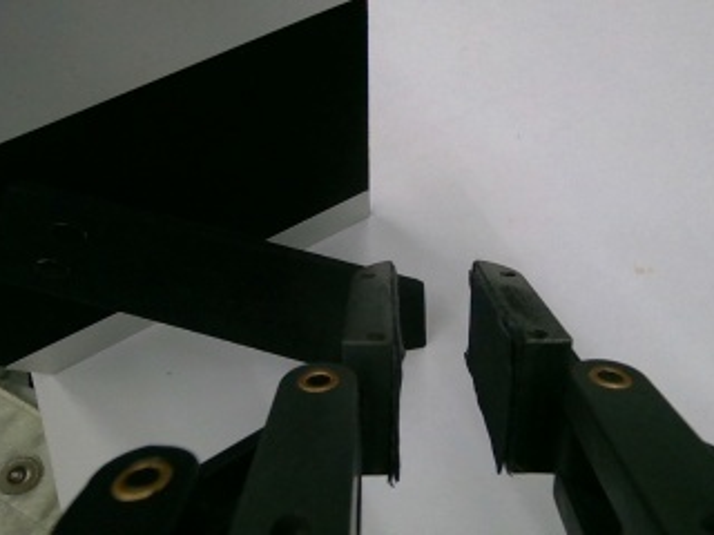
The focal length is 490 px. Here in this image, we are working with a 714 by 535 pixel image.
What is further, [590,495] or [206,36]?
[206,36]

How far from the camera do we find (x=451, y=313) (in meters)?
0.210

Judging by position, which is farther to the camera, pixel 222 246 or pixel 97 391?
pixel 97 391

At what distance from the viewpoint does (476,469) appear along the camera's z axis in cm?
18.2

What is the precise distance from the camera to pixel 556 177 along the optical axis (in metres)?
0.235

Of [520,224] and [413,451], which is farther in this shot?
[520,224]

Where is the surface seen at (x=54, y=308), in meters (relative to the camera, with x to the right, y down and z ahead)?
(-0.106, 0.015, 0.178)

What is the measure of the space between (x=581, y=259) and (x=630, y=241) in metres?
0.026

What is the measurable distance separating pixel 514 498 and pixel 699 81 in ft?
0.797

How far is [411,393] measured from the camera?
19.7cm

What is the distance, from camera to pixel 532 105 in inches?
10.12

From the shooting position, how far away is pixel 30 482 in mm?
248

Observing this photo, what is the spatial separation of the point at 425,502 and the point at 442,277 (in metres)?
0.093

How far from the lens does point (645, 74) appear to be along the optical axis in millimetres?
259

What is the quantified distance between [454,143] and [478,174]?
0.023 m

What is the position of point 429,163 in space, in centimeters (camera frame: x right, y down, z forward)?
(3.8, -5.3, 24.7)

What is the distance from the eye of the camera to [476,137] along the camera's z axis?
0.824ft

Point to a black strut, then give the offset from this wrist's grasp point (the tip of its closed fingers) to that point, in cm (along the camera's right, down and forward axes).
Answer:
(199, 277), offset (-6.3, -0.3, 3.6)
